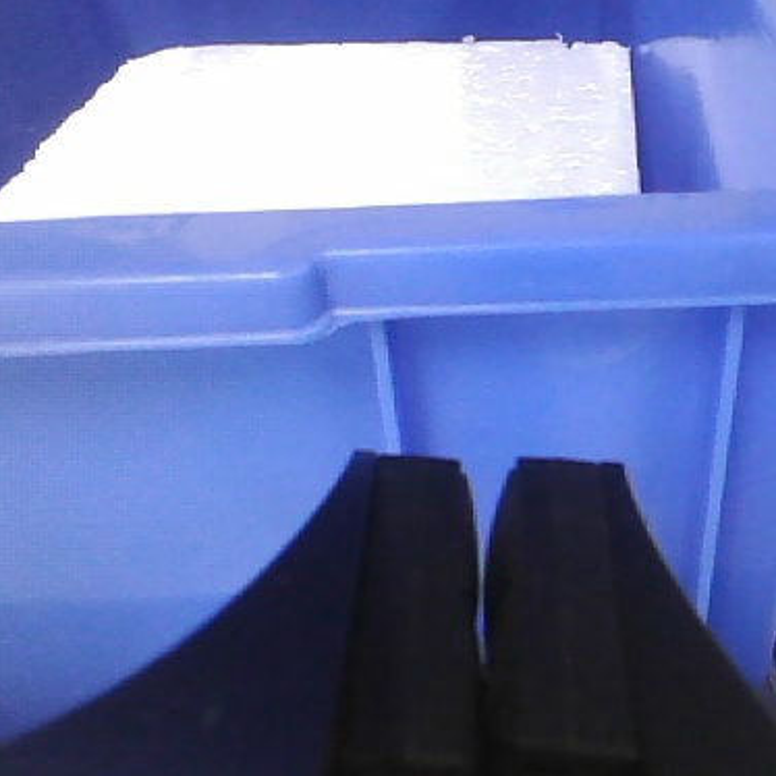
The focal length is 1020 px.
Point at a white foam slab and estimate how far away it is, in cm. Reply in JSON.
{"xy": [337, 131], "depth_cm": 43.1}
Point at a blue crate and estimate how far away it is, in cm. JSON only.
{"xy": [440, 266], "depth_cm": 16.9}
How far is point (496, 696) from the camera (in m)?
0.08
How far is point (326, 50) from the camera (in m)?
0.50
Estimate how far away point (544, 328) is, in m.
0.20
